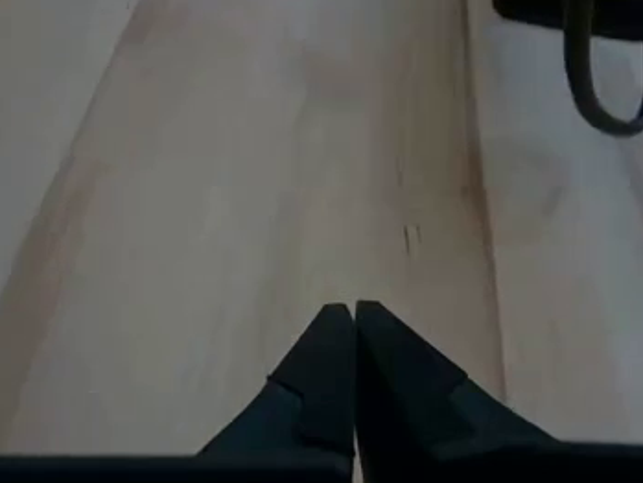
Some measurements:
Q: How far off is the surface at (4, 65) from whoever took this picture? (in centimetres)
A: 18 cm.
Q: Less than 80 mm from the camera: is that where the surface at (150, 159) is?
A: No.
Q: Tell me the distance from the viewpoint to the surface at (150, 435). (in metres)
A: 0.13 m.
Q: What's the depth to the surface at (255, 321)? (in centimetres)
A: 16 cm.
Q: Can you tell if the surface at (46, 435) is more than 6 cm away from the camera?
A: Yes.
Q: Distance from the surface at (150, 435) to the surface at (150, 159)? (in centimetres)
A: 8 cm.
